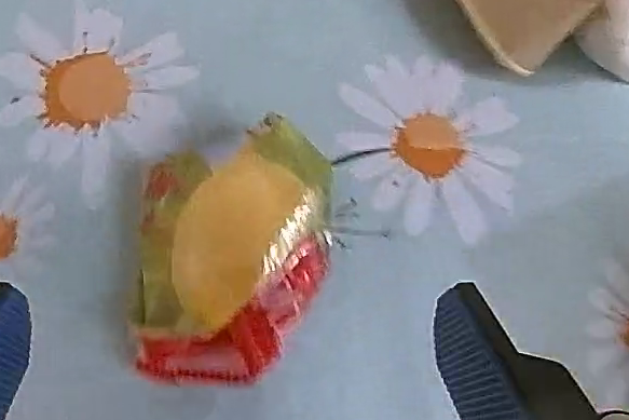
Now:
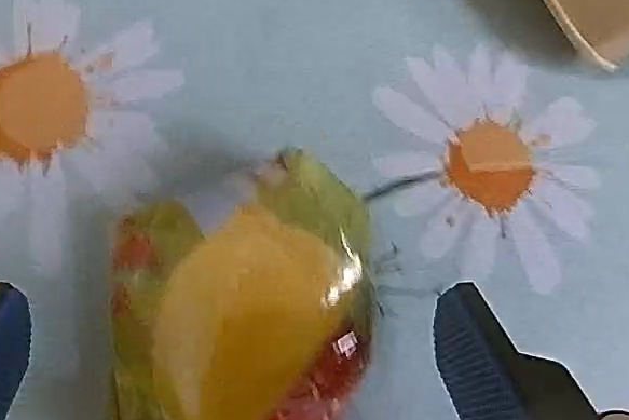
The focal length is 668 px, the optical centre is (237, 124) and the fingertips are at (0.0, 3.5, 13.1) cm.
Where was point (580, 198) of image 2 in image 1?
[503, 173]
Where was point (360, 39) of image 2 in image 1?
[332, 48]
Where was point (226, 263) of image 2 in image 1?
[227, 191]
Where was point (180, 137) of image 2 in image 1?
[196, 113]
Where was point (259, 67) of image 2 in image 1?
[256, 66]
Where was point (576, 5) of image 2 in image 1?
[495, 24]
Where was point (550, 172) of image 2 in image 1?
[477, 152]
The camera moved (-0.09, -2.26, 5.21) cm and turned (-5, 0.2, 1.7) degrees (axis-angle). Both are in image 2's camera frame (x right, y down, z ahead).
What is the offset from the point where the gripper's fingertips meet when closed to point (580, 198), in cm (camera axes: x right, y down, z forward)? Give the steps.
Match in image 1: (503, 173)
Lens distortion: noticeable, but triangulation still works here
Without the rotation = (503, 173) rotated by (5, -0.2, -1.7) degrees = (500, 107)
Shift in y = 107 - 198 = -91 px
Pixels from centre = 107 - 124 = -17 px
Depth = (focal length * move down - pixels from centre * move ahead) / shift = (668 * (-2.26) - (-17) * 5.21) / (-91) = (-1509.68 - (-88.57)) / (-91) = -1421.11 / (-91) = 15.6 cm
Right of the camera: about 8.9 cm
Down from the camera: about 1.9 cm
From the fingertips = (right, down, depth) - fingertips = (8.9, 1.9, 15.6) - (0.0, 3.5, 13.1) = (8.9, -1.6, 2.5) cm
Would the fingertips close on that exact spot? no
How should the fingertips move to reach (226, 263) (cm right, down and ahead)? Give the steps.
Match in image 1: (227, 191)
Lens distortion: small
Without the rotation = (227, 191) rotated by (5, -0.2, -1.7) degrees = (226, 133)
Shift in y = 133 - 263 = -130 px
Pixels from centre = 133 - 124 = 9 px
Depth = (focal length * move down - pixels from centre * move ahead) / shift = (668 * (-2.26) - 9 * 5.21) / (-130) = (-1509.68 - 46.89) / (-130) = -1556.57 / (-130) = 12.0 cm
Right of the camera = (x - centre x) * depth / focal length = (226 - 237) * 12.0 / 668 = -0.2 cm
Down from the camera = (y - centre y) * depth / focal length = (263 - 124) * 12.0 / 668 = 2.5 cm
From the fingertips = (right, down, depth) - fingertips = (-0.2, 2.5, 12.0) - (0.0, 3.5, 13.1) = (-0.2, -1.0, -1.1) cm
Would the fingertips close on that exact spot? maybe
